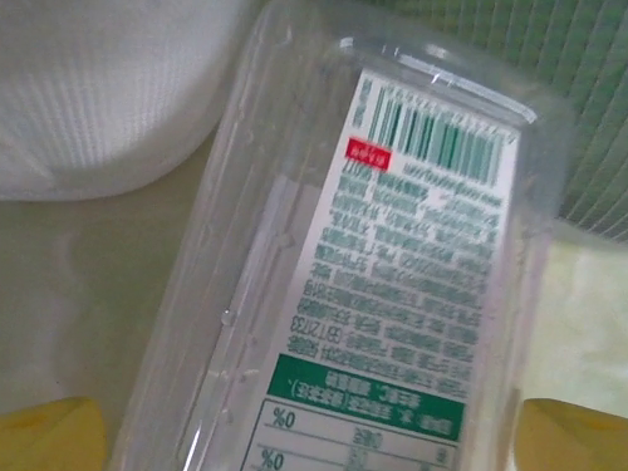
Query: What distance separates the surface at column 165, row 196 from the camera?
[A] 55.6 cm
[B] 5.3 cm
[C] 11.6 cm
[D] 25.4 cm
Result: C
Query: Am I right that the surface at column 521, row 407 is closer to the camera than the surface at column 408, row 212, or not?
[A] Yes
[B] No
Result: B
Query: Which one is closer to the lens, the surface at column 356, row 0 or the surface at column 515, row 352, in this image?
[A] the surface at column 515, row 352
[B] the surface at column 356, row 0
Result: B
